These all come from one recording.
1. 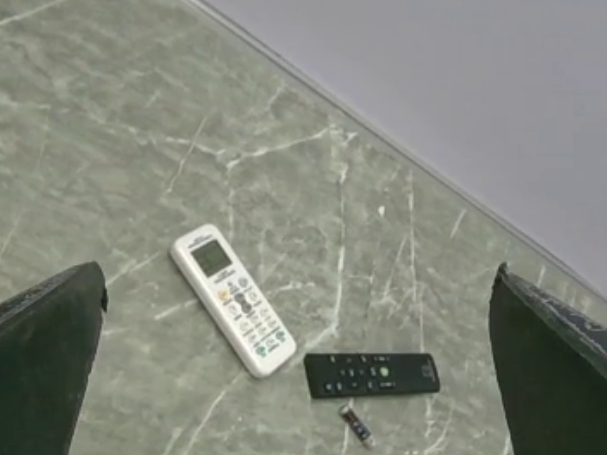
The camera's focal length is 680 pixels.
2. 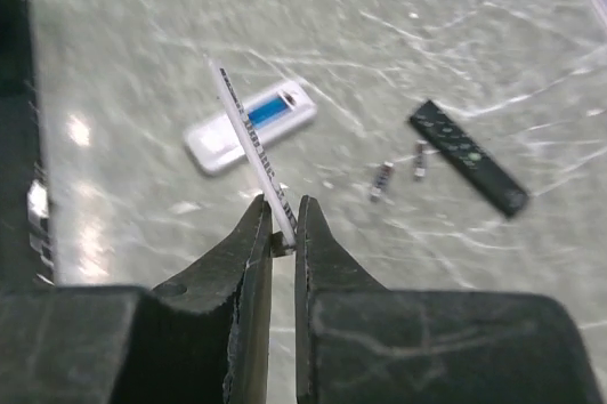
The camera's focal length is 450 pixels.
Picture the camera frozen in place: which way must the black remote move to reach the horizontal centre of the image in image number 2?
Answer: left
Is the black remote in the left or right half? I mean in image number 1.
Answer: right
